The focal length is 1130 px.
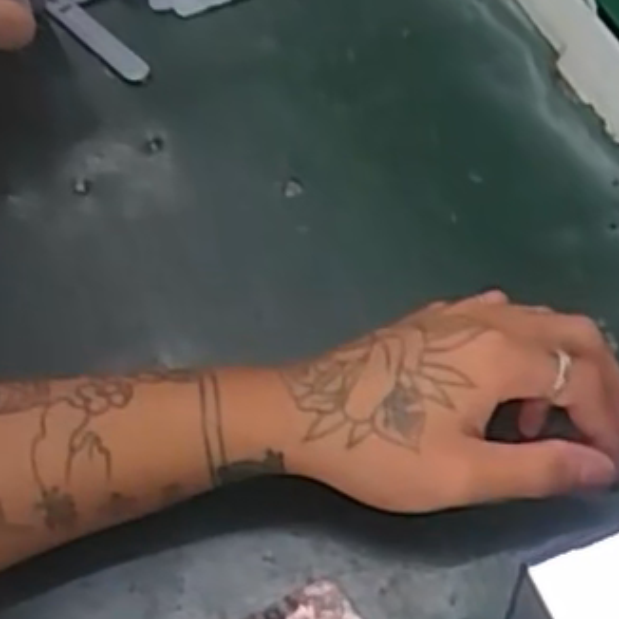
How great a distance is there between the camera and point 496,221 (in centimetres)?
55.8

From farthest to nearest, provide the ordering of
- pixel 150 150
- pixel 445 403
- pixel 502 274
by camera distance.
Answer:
pixel 150 150, pixel 502 274, pixel 445 403

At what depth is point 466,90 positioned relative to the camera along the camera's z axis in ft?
1.941

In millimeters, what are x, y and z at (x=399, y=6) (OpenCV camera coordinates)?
(50, -169, 629)

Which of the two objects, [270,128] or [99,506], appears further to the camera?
[270,128]

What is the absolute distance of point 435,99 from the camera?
0.590 meters

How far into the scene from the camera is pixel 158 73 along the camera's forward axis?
2.041 feet

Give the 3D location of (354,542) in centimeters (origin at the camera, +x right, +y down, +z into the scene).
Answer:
(1.9, 9.9, 47.9)

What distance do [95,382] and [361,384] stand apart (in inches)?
4.25

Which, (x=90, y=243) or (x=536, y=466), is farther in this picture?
(x=90, y=243)

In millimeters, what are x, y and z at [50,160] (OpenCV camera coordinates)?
(-137, -79, 592)

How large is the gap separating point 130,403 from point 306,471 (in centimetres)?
7.6

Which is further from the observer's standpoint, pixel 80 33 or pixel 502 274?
pixel 80 33

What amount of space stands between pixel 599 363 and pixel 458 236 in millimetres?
114

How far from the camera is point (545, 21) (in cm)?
63.0

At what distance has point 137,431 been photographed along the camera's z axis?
0.444 m

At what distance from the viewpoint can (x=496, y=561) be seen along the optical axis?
46.2cm

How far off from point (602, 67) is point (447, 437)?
0.887ft

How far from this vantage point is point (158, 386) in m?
0.453

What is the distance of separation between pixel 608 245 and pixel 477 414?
0.144 metres

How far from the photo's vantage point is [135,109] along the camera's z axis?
2.014 ft

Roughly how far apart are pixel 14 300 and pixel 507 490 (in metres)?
0.262

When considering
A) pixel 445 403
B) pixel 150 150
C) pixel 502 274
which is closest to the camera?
pixel 445 403
